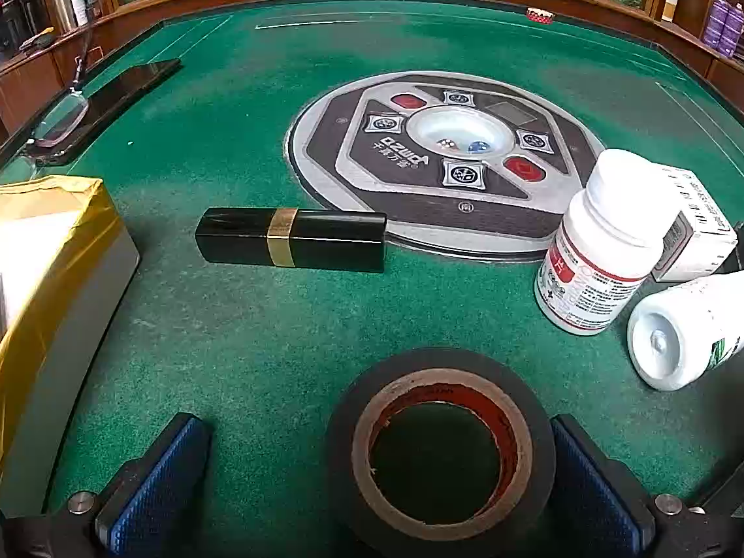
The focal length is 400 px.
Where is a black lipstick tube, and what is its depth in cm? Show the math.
Position in the image: (292, 240)
Endpoints: (289, 268), (292, 208)
Apparent size = sqrt((292 - 289)^2 + (268 - 208)^2) = 60 px
Real size ≈ 2.2 cm
Distance = focal length * real size / apparent size = 400 * 2.2 / 60 = 14.7 cm
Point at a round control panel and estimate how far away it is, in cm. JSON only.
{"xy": [446, 157], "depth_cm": 19.4}
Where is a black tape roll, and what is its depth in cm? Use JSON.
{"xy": [439, 458], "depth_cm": 10.8}
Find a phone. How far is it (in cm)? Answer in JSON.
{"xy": [119, 98], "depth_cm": 25.2}
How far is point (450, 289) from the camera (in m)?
0.145
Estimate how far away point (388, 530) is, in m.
0.081
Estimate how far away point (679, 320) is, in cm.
10.1
